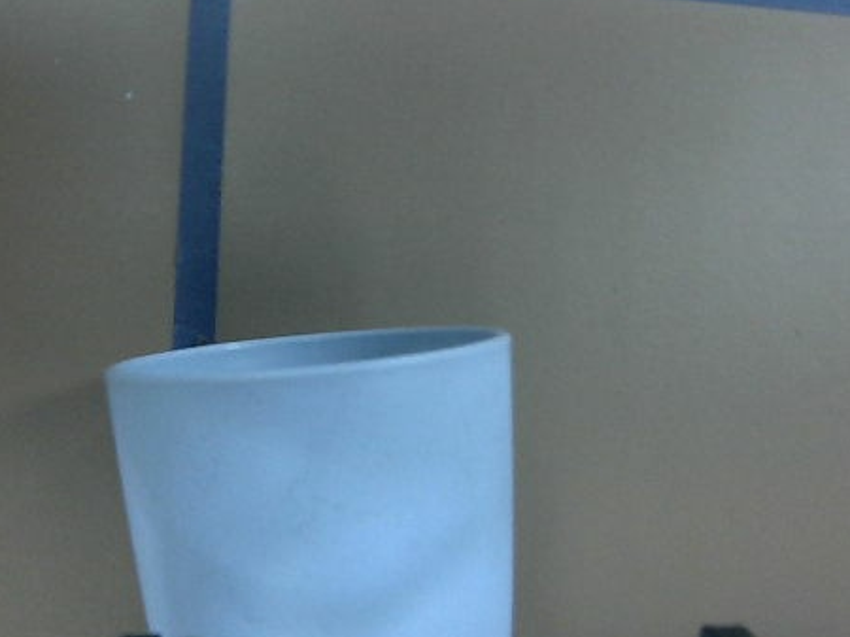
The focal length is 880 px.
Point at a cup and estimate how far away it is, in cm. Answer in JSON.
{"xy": [316, 482], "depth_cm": 14.5}
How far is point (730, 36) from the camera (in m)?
0.23
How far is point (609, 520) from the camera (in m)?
0.22
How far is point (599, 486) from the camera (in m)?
0.22
